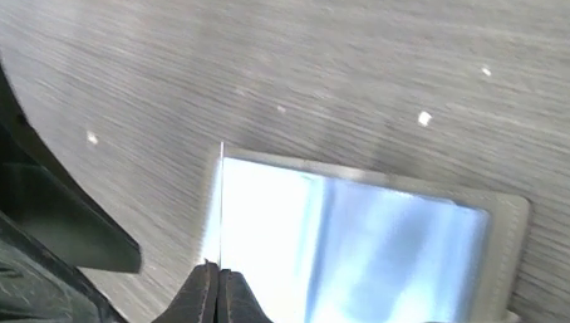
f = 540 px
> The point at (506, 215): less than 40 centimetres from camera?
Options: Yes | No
Yes
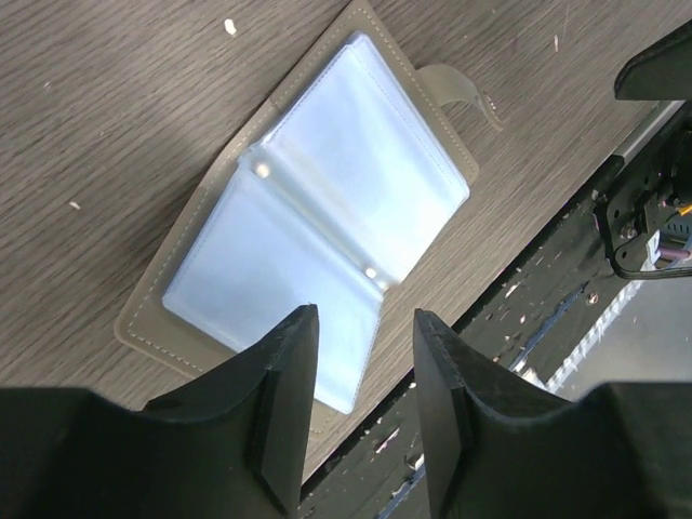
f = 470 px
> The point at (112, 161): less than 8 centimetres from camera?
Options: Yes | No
No
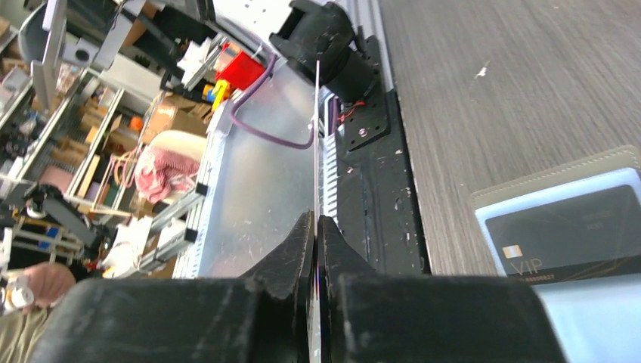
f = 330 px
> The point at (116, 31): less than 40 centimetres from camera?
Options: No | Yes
No
